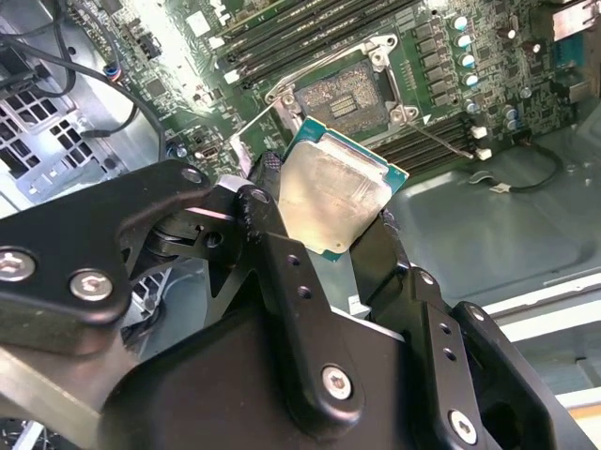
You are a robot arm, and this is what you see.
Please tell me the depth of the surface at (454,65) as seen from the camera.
27 centimeters
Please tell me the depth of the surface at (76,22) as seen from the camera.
26 centimeters
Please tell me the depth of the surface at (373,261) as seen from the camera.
14 centimeters
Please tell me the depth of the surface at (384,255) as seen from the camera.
13 centimeters
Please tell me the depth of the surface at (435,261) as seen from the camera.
25 centimeters
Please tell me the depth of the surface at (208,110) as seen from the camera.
29 centimeters
